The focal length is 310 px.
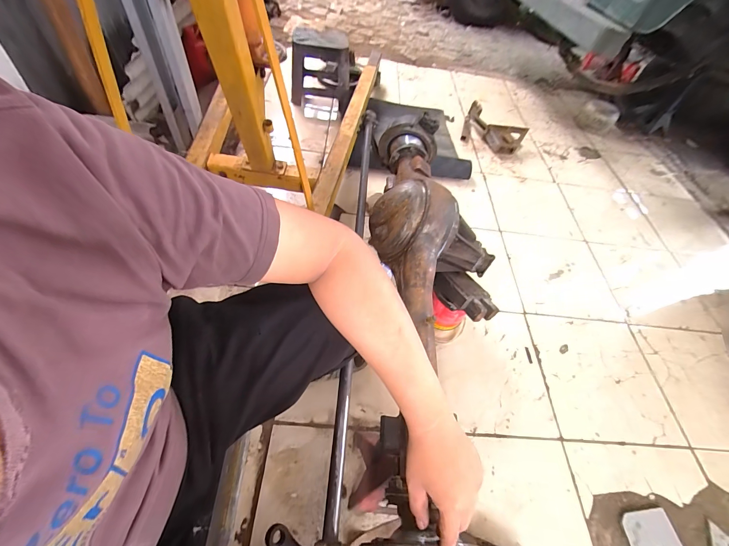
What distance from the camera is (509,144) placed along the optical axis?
1.501m

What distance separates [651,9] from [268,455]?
1.751m

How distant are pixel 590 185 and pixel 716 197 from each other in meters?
0.560

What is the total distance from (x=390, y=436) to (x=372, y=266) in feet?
1.156

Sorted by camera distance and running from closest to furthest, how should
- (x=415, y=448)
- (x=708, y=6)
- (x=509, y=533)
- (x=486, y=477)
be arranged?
(x=415, y=448)
(x=509, y=533)
(x=486, y=477)
(x=708, y=6)

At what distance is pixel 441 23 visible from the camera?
2209 millimetres

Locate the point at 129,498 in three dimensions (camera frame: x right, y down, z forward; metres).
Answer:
(-0.217, 0.209, 0.285)

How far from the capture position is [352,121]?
1.278 meters

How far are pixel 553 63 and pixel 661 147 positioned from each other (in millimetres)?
814

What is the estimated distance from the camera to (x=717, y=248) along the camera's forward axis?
50.56 inches

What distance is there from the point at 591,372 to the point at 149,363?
45.45 inches

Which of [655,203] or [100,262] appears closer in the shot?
[100,262]

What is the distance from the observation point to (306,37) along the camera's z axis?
1361 mm

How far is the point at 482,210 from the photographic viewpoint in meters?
1.341

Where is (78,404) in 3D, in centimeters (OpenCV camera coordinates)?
(-19.7, 9.1, 21.2)

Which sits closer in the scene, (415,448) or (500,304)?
(415,448)

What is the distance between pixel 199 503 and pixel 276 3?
248.0 centimetres

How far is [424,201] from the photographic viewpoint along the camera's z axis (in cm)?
73.8

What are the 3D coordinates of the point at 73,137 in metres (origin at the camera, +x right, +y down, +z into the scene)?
(-0.186, -0.086, 0.196)

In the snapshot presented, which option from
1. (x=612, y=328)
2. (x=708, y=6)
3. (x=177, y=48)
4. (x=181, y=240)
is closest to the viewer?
(x=181, y=240)

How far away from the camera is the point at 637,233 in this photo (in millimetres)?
1307

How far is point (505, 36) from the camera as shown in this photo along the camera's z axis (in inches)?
84.44
